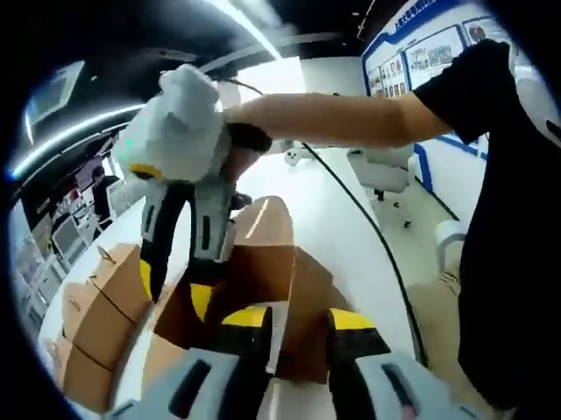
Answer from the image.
Which is nearer in depth, pixel (x=449, y=192) or the open brown paper box at (x=262, y=263)?

the open brown paper box at (x=262, y=263)

Which is nearer in depth, pixel (x=448, y=183) or pixel (x=420, y=176)?

pixel (x=448, y=183)

Which is nearer in depth, pixel (x=414, y=232) or pixel (x=441, y=297)?

pixel (x=441, y=297)

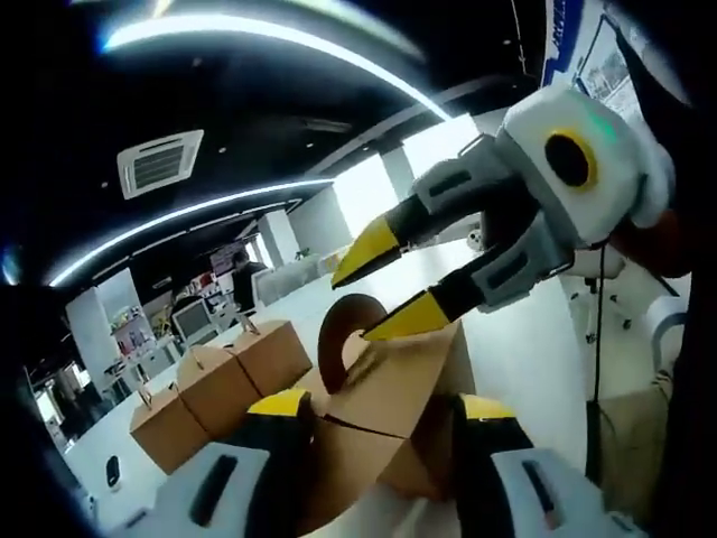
Which is nearer in depth, pixel (x=469, y=205) or pixel (x=346, y=479)?

pixel (x=346, y=479)

Which is nearer in depth, pixel (x=229, y=260) or the white tabletop at (x=527, y=359)?

the white tabletop at (x=527, y=359)

Which is nearer in depth, pixel (x=305, y=99) or pixel (x=212, y=261)?

pixel (x=305, y=99)

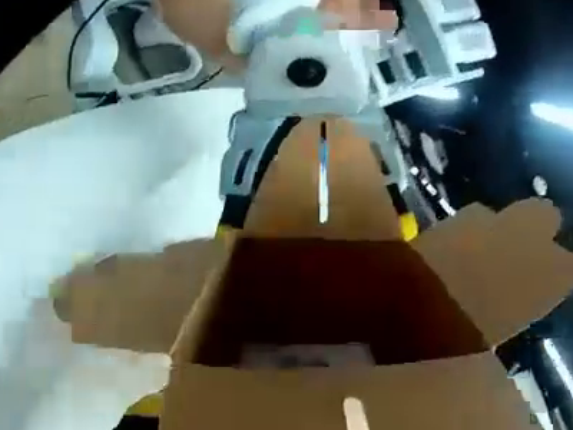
Which is nearer in depth, pixel (x=450, y=53) or pixel (x=557, y=179)?

pixel (x=450, y=53)

Which is nearer in depth, pixel (x=424, y=6) or pixel (x=540, y=178)?

pixel (x=424, y=6)

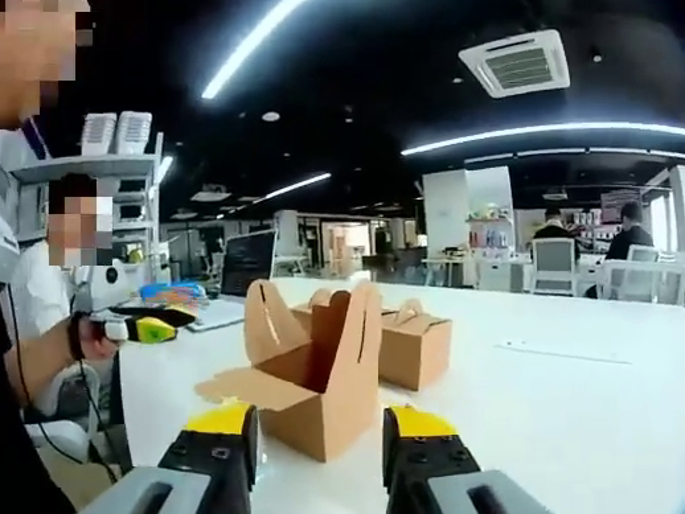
Which is nearer in depth, the open paper box at (x=315, y=382) or pixel (x=284, y=54)?

the open paper box at (x=315, y=382)

Which is nearer in depth, pixel (x=228, y=379) or the closed boxes at (x=414, y=342)?

pixel (x=228, y=379)

